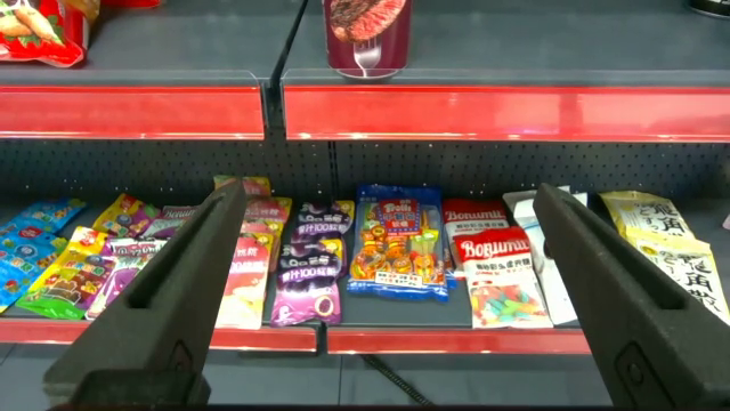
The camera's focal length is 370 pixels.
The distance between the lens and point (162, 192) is 802 mm.
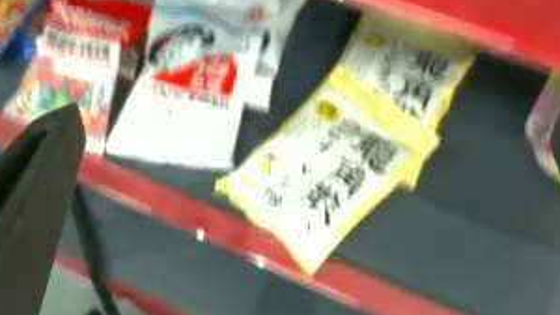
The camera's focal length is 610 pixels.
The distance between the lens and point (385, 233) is 623 mm.
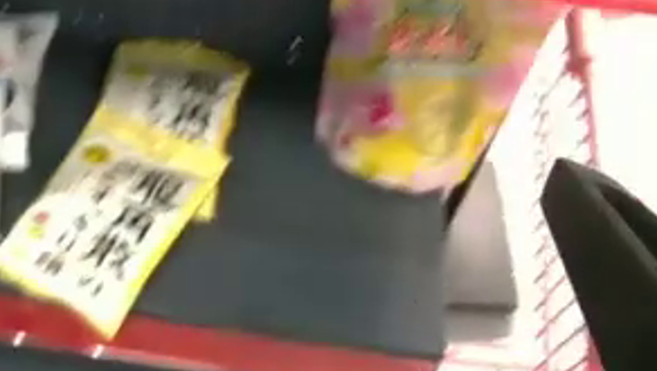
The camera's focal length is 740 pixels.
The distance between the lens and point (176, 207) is 635 mm.
